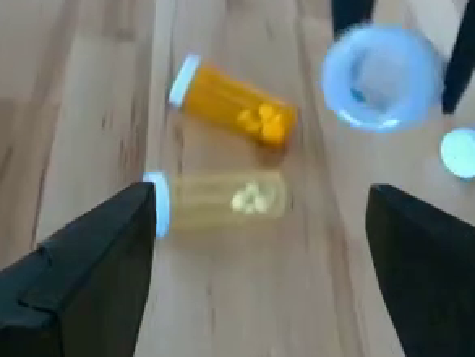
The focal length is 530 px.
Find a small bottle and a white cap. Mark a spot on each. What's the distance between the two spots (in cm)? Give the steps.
Small bottle: pixel (205, 202), depth ≈ 24.1 cm
White cap: pixel (467, 153), depth ≈ 28.1 cm
Gap in the image plane ≈ 14.1 cm
Depth gap = 28.1 - 24.1 = 4.0 cm
Distance = √(gap in the image plane² + depth gap²) = √(14.1² + 4.0²) = 14.7 cm
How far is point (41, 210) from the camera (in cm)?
22.8
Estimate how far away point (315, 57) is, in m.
0.321
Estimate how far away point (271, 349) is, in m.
0.215
